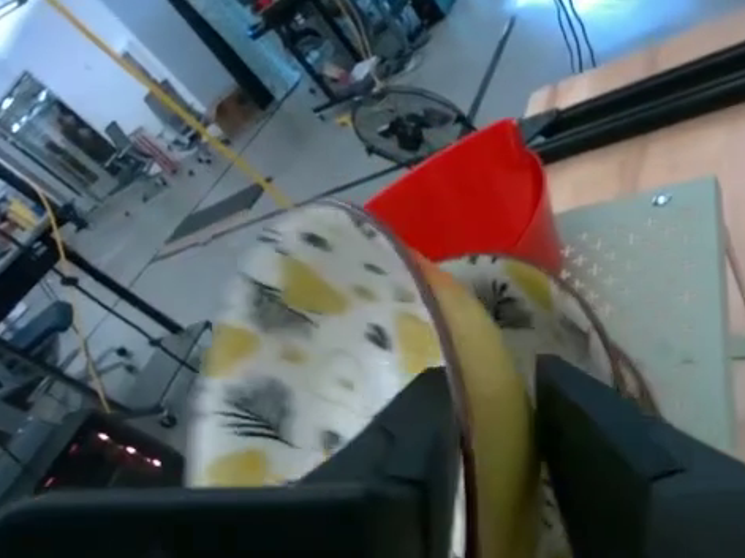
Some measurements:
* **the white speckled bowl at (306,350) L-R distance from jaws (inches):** 2 to the left
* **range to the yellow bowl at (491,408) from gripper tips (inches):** 1
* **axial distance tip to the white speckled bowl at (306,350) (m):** 0.04
